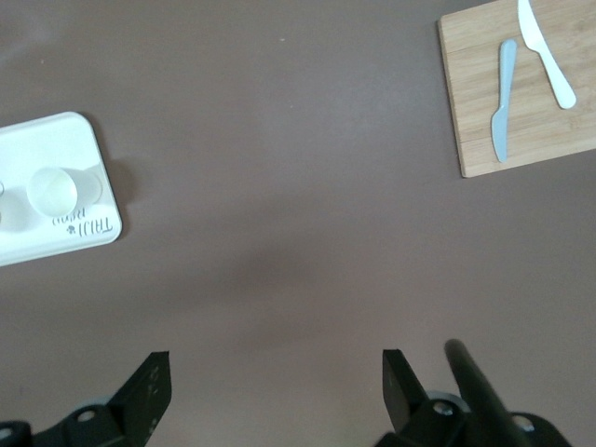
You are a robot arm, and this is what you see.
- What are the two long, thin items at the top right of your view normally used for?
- Cutting or spreading food
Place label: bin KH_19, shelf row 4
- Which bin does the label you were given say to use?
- The label says to use bin KH_19.
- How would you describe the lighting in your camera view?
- Dim and soft
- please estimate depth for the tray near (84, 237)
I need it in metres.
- 0.621m
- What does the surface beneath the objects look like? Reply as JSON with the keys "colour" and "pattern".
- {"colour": "grey-brown", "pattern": "plain"}
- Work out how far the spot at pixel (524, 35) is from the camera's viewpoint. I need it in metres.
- 0.523m
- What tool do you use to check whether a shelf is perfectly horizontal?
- A spirit level
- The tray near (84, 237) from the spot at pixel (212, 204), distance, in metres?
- 0.237m
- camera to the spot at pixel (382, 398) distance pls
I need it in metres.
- 0.656m
